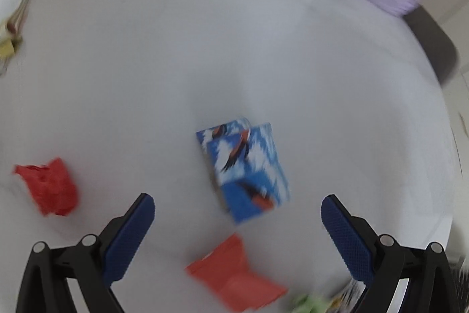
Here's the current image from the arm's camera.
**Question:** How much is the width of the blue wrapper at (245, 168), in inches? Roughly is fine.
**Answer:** 2 inches

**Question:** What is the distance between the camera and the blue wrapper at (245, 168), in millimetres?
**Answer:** 139 millimetres

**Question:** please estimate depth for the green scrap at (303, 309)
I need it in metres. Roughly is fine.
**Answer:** 0.14 metres

